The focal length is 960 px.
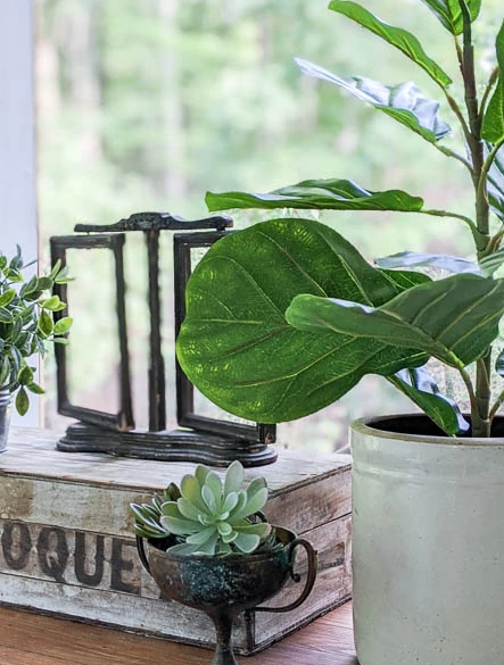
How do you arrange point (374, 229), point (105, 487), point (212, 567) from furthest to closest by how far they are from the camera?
point (374, 229), point (105, 487), point (212, 567)

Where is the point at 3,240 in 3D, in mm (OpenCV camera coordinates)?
(-395, -147, 1530)

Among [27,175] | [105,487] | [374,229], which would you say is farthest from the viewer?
[374,229]

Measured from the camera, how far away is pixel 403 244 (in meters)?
3.55

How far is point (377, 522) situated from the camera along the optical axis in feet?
2.82

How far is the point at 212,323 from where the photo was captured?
86 cm

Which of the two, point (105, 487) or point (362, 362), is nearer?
point (362, 362)

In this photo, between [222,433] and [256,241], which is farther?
[222,433]

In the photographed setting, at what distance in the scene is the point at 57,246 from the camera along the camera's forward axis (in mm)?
1206

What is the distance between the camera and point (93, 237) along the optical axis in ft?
3.85

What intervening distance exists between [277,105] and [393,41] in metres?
3.63

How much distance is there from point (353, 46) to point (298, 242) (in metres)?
3.51

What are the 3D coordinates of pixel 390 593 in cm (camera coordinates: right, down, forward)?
(12, 23, 85)

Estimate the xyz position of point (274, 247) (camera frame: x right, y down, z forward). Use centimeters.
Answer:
(2, -7, 84)

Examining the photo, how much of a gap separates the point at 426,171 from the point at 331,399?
326 centimetres

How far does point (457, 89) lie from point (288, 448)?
0.61m

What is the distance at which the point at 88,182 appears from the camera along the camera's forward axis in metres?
4.67

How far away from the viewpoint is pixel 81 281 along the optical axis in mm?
3516

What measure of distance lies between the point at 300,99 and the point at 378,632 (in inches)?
150

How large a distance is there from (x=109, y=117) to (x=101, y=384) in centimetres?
156

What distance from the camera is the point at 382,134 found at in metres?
4.09

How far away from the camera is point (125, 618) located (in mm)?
1013

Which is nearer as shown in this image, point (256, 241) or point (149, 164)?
point (256, 241)
